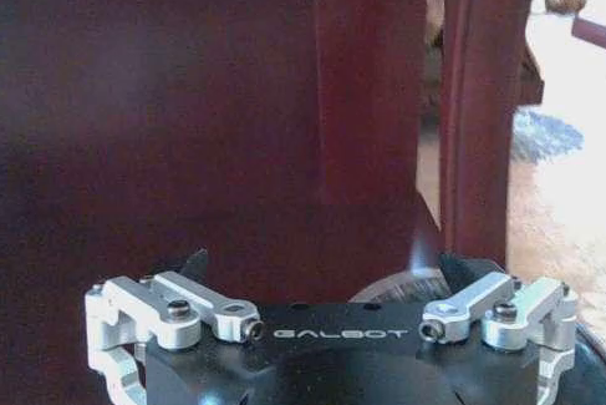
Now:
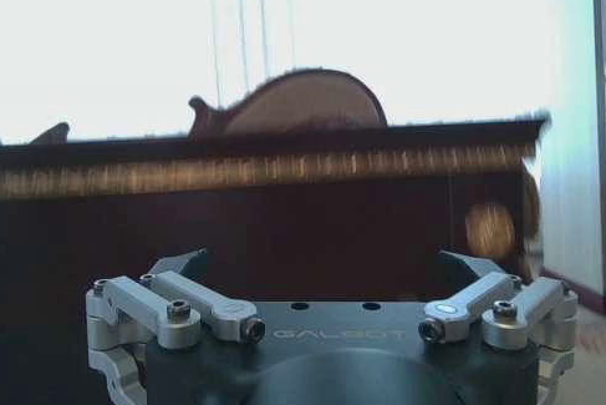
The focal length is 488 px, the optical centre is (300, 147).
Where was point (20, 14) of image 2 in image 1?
out of view
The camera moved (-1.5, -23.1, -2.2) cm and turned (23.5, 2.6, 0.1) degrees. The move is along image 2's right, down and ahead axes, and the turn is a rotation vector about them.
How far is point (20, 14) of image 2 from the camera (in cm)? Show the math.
In image 1: out of view, so can't triangulate
Estimated depth ≈ 210.3 cm
